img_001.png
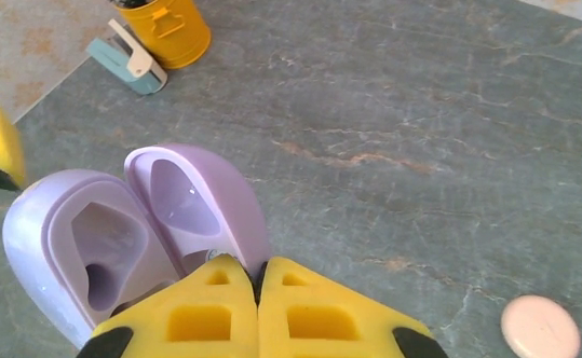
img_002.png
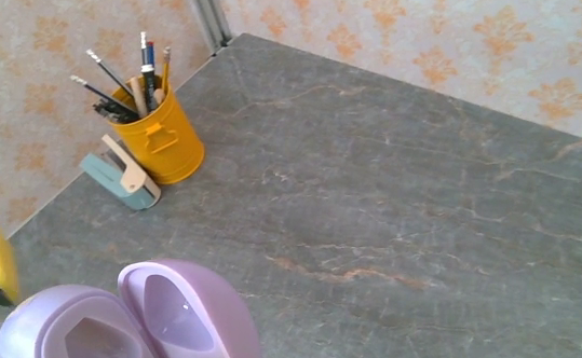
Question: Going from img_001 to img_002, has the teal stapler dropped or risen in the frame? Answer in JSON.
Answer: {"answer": "dropped"}

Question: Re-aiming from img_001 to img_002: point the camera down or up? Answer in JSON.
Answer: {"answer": "up"}

